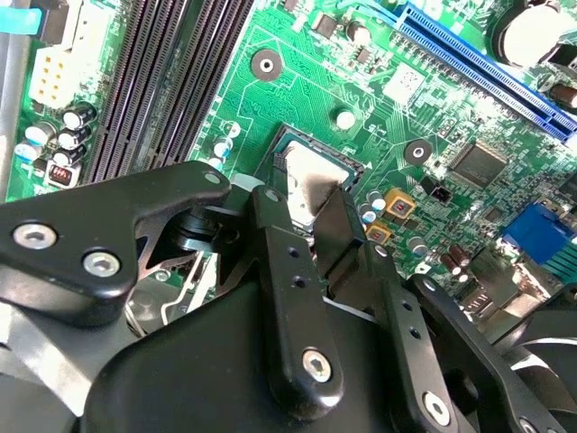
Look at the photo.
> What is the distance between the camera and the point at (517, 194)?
17.0 cm
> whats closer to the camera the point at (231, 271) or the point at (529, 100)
the point at (231, 271)
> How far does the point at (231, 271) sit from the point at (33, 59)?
11.1 cm
